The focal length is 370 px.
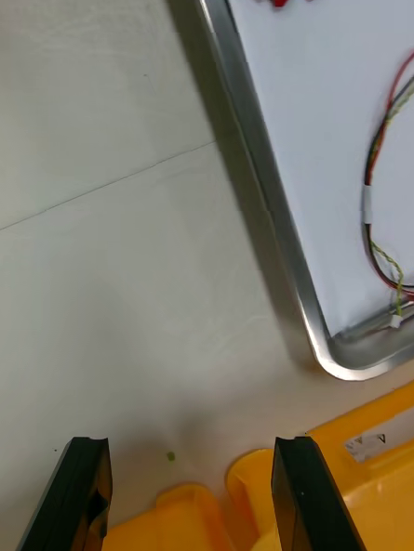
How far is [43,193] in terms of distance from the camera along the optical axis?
0.192 m

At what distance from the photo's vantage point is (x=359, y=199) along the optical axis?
24.2cm

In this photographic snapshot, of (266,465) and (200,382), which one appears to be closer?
(200,382)

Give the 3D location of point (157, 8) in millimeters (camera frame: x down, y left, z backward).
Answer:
(-135, 25, -180)

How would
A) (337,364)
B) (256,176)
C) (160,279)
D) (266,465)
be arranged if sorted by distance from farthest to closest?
(266,465) → (337,364) → (160,279) → (256,176)

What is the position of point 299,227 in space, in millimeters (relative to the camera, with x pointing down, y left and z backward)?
(-31, -59, -238)

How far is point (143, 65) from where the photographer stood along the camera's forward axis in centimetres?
18.6

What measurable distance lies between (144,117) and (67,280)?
10.0cm

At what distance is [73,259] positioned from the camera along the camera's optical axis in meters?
0.206

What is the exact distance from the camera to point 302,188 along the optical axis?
0.230m

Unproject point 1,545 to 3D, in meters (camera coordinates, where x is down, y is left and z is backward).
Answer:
(0.189, 0.143, -0.251)

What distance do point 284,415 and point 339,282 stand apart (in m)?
0.108

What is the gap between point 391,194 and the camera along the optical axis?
9.71 inches

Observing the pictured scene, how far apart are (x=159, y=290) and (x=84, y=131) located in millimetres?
98

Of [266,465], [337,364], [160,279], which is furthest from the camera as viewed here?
[266,465]

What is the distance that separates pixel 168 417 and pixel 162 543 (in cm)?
7.9

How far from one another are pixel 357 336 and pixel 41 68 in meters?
0.257

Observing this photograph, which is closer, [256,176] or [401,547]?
[256,176]

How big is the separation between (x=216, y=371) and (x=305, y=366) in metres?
0.068

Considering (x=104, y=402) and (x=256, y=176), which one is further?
(x=104, y=402)

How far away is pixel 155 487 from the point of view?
26.7cm

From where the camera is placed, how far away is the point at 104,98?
18.6 cm

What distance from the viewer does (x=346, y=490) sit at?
0.223m
